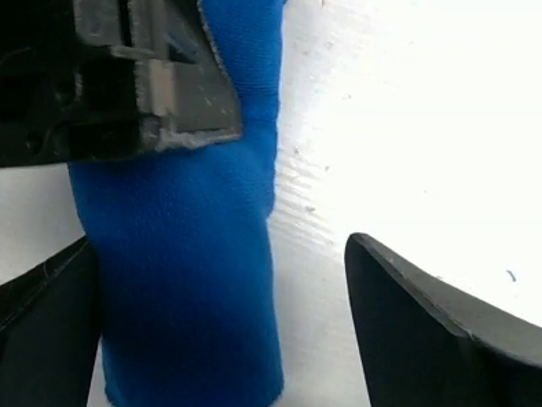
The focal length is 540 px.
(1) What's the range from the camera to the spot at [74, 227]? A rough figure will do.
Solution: ~21 cm
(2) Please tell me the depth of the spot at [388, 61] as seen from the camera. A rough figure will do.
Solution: ~23 cm
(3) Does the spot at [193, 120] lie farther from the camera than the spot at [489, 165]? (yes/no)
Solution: no
